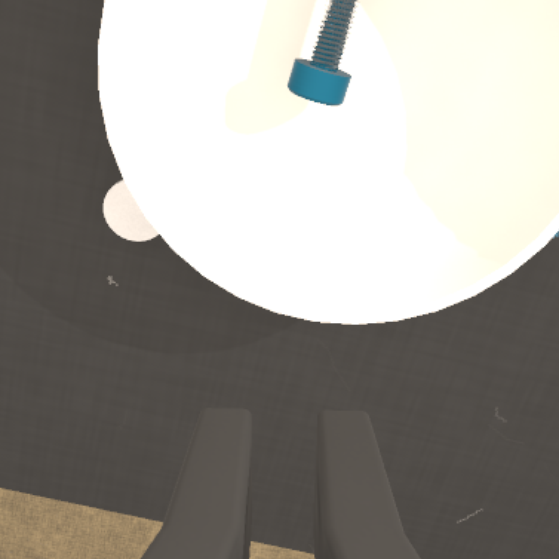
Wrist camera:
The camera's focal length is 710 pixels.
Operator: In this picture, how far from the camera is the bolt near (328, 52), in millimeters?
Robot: 176 millimeters
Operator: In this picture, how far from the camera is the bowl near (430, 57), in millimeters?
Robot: 189 millimeters
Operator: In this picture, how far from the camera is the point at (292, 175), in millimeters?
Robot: 203 millimeters
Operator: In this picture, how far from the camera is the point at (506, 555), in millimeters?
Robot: 265 millimeters
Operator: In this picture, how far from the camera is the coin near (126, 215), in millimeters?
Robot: 211 millimeters
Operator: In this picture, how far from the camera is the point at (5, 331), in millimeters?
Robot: 231 millimeters
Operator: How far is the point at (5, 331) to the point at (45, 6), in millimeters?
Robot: 102 millimeters
